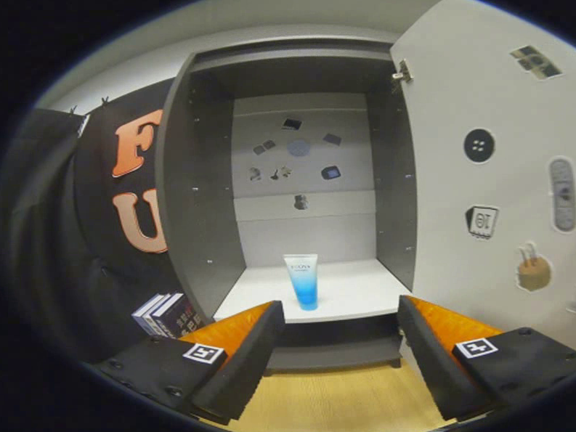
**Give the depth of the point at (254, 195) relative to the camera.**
I'd say 24.0 in.

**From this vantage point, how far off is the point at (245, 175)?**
23.8 in.

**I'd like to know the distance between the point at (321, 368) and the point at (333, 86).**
Looks like 30.1 in.

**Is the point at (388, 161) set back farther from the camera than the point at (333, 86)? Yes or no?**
No

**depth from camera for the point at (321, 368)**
I'd say 16.7 in.

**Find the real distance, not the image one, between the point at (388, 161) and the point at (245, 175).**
Around 13.9 in, point to point.

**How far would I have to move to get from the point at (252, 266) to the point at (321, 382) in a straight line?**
That's roughly 15.1 in.

